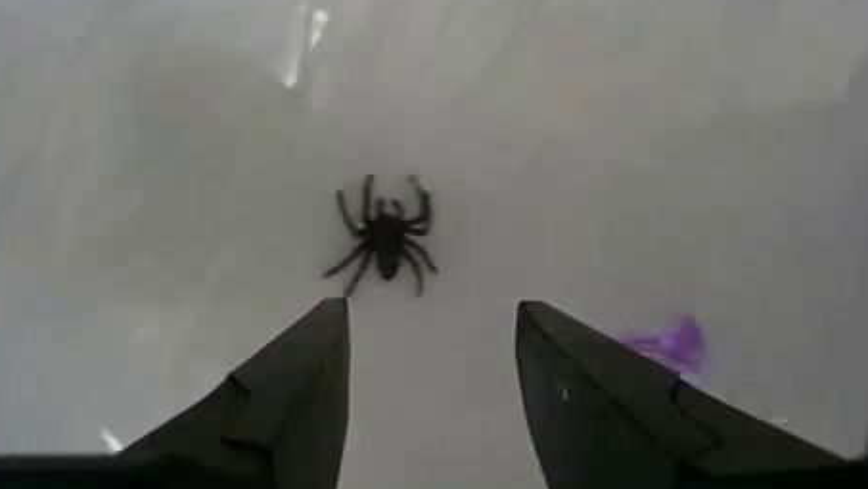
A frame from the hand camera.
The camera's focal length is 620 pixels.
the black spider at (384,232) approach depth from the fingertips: 2 in.
